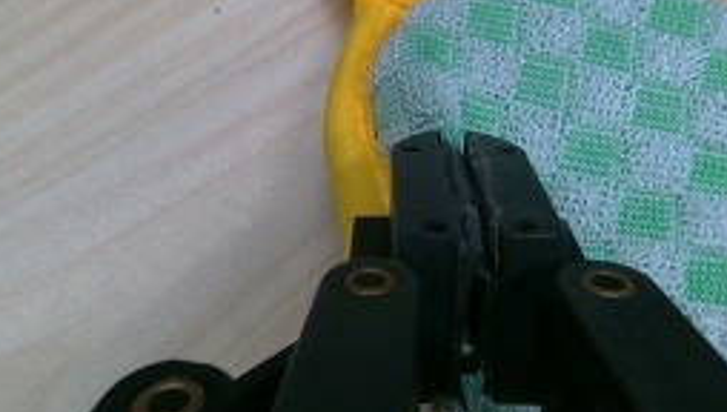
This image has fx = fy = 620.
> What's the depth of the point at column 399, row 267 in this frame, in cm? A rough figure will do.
Approximately 8 cm.
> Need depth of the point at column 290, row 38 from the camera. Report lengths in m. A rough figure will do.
Somewhere near 0.15 m.
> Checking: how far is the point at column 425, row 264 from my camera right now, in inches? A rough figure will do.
3 in or so.
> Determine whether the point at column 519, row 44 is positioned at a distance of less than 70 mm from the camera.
no
